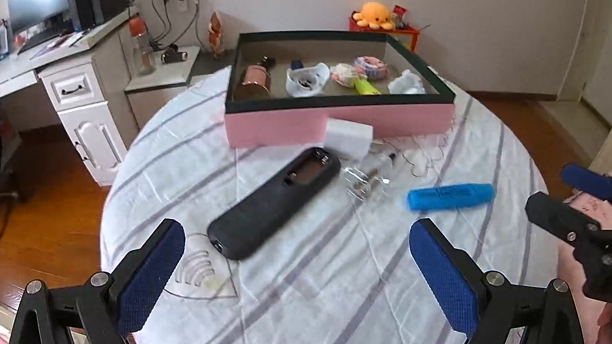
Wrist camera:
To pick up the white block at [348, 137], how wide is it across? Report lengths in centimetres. 4.8 centimetres
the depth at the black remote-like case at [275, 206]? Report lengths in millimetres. 231 millimetres
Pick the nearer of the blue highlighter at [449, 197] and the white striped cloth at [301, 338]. The white striped cloth
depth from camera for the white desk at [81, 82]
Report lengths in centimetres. 76.2 centimetres
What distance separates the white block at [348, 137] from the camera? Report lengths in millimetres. 274 millimetres
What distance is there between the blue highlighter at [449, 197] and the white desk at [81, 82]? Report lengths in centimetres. 111.5 centimetres
